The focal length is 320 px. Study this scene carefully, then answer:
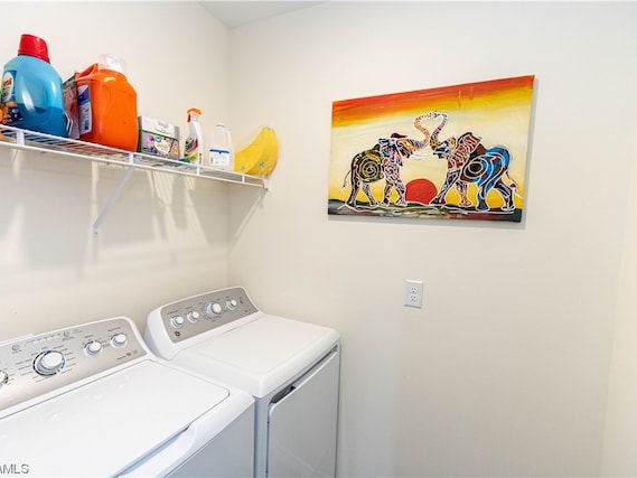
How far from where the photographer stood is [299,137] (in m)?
1.63

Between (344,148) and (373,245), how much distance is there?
0.47m

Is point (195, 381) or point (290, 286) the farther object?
point (290, 286)

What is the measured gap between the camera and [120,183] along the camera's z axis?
126cm

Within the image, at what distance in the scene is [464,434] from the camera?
1380 millimetres

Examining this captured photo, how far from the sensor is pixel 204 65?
5.47ft

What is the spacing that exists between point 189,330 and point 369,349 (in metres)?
0.82

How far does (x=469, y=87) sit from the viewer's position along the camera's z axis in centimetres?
127

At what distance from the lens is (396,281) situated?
1461mm

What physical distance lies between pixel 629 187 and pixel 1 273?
2060mm

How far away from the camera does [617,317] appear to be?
1122 millimetres

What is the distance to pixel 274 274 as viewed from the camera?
1755 millimetres

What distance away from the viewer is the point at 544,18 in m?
1.17

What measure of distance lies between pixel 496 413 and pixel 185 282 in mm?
1526

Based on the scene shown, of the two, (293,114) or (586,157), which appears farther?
(293,114)

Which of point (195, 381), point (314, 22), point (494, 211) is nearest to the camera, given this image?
point (195, 381)

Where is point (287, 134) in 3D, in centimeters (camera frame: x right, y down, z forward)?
(-16, -54, 166)

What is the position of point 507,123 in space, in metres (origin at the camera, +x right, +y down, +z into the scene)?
(0.70, -0.43, 1.21)

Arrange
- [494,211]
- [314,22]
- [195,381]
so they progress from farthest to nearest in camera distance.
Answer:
[314,22] > [494,211] > [195,381]

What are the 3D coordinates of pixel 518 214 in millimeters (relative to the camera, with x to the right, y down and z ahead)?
(745, -92, 1217)

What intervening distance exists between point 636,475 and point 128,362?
1.61m

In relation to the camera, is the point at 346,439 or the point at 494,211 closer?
the point at 494,211

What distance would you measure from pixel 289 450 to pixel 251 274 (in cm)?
91
